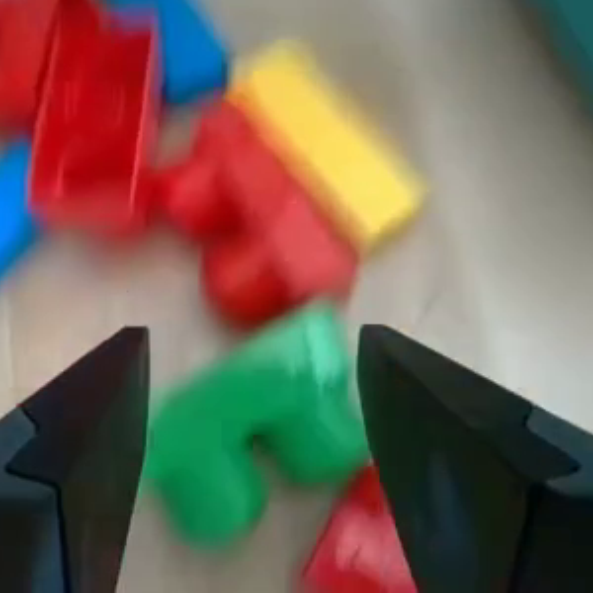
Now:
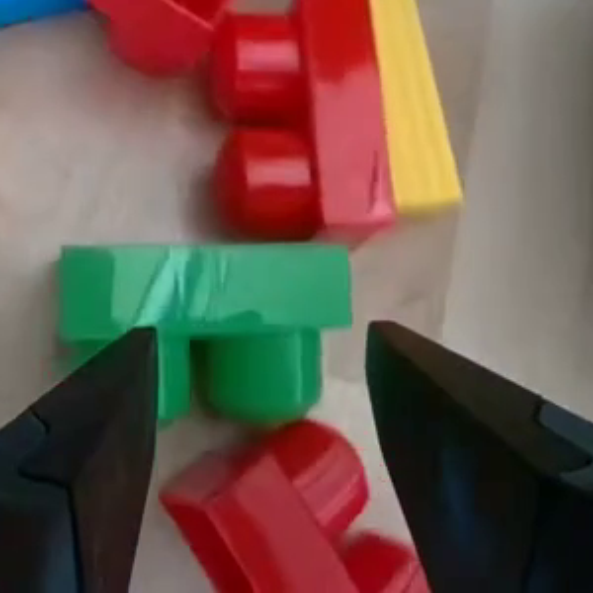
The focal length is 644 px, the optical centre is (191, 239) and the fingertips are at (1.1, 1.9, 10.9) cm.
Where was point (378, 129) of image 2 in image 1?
[312, 185]
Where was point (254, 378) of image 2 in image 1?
[310, 447]
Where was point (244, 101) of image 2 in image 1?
[192, 227]
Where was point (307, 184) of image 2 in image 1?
[273, 263]
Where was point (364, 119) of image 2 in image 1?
[293, 186]
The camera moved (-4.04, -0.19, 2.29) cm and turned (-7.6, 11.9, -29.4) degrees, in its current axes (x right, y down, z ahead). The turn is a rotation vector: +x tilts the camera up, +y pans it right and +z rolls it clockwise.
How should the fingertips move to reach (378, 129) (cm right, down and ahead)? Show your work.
Same point in image 1: (312, 185)
Lens distortion: small
Corrected for the turn = (312, 185) rotated by (7.6, -11.9, 29.4) degrees = (215, 136)
Disparity in x = 215 - 378 = -163 px
Pixels from centre = 215 - 191 = 24 px
Depth = (focal length * move right - pixels from centre * move ahead) / disparity = (644 * (-4.04) - 24 * 2.29) / (-163) = (-2601.76 - 54.96) / (-163) = -2656.72 / (-163) = 16.3 cm
Right of the camera = (x - centre x) * depth / focal length = (378 - 191) * 16.3 / 644 = 4.7 cm
Down from the camera = (y - centre y) * depth / focal length = (129 - 239) * 16.3 / 644 = -2.8 cm
From the fingertips = (right, down, depth) - fingertips = (4.7, -2.8, 16.3) - (1.1, 1.9, 10.9) = (3.6, -4.7, 5.4) cm
Would the fingertips close on that exact spot? no
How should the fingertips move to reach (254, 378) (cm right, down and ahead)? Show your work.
Same point in image 1: (310, 447)
Lens distortion: small
Corrected for the turn = (310, 447) rotated by (7.6, -11.9, 29.4) degrees = (87, 356)
Disparity in x = 87 - 254 = -167 px
Pixels from centre = 87 - 191 = -104 px
Depth = (focal length * move right - pixels from centre * move ahead) / disparity = (644 * (-4.04) - (-104) * 2.29) / (-167) = (-2601.76 - (-238.16)) / (-167) = -2363.6 / (-167) = 14.2 cm
Right of the camera = (x - centre x) * depth / focal length = (254 - 191) * 14.2 / 644 = 1.4 cm
Down from the camera = (y - centre y) * depth / focal length = (378 - 239) * 14.2 / 644 = 3.1 cm
From the fingertips = (right, down, depth) - fingertips = (1.4, 3.1, 14.2) - (1.1, 1.9, 10.9) = (0.3, 1.2, 3.3) cm
Would the fingertips close on that exact spot? no
